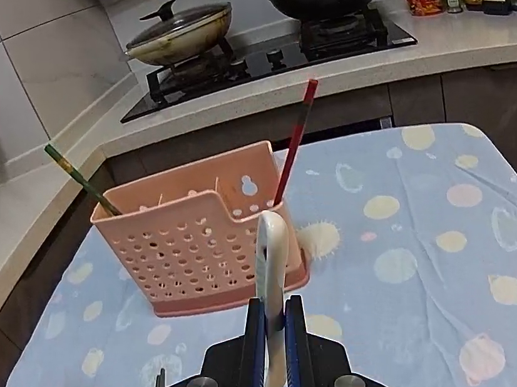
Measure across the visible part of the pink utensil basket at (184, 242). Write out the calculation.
Real size ≈ 15.7 cm
Opposite edges: (176, 168), (219, 309)
Apparent size = sqrt((219 - 176)^2 + (309 - 168)^2) = 147 px
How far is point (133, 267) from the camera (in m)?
0.384
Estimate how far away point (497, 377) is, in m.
0.256
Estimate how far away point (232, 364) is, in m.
0.085
